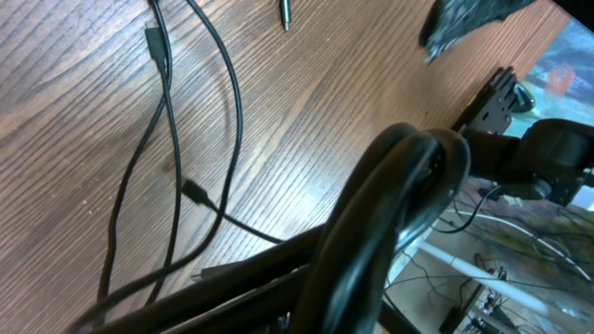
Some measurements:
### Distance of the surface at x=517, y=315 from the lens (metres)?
about 1.729 m

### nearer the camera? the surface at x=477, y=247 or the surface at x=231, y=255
the surface at x=231, y=255

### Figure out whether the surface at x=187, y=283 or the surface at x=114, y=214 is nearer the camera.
the surface at x=114, y=214

